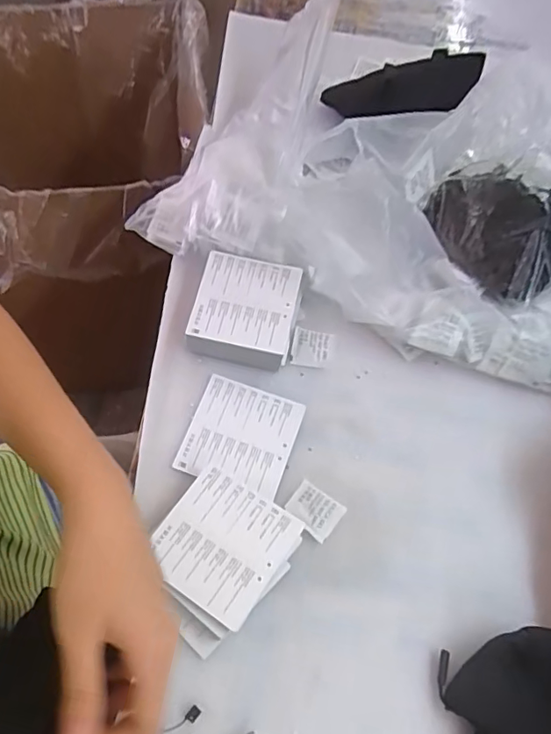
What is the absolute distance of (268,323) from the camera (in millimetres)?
491

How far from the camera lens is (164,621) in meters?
0.233

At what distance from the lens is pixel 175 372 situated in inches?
18.81

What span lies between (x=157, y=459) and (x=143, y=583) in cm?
19.3

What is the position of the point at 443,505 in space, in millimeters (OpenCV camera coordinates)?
(134, 121, 449)

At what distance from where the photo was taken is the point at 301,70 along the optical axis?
67.1cm

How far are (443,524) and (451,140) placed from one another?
0.378 meters

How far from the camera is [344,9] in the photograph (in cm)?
86.1

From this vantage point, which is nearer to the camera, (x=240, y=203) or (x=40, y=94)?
(x=240, y=203)

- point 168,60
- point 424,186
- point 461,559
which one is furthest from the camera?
point 168,60

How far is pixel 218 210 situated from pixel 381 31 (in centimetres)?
46.7

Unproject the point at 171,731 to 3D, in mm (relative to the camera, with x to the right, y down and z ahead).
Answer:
(-70, 253, 309)

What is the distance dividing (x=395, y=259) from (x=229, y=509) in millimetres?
268

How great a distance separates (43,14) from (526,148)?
95.6 cm

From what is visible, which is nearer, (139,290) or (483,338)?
(483,338)

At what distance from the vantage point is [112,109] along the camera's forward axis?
117.3cm

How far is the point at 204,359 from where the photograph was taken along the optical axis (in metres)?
0.490

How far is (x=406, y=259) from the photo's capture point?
1.683 ft

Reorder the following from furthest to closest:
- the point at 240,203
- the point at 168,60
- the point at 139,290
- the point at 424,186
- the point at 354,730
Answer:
the point at 168,60 > the point at 139,290 > the point at 424,186 > the point at 240,203 > the point at 354,730

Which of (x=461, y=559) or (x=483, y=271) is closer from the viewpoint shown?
(x=461, y=559)

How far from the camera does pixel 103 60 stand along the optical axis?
1.115 meters

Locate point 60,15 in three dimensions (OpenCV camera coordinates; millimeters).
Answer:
(-431, -660, 1066)

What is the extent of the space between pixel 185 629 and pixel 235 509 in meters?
0.097
